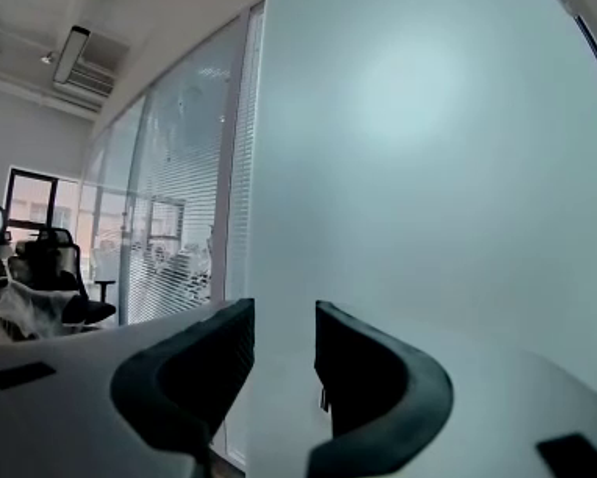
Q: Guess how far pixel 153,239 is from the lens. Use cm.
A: I'd say 129.9 centimeters.
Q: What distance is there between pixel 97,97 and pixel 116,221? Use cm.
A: 252.2 centimeters
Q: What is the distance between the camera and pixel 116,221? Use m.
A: Estimated at 1.704 meters.
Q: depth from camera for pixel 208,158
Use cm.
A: Depth: 102.0 centimeters.
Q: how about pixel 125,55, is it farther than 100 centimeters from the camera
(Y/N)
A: Y
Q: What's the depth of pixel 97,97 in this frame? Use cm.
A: It's about 243.2 centimeters away.
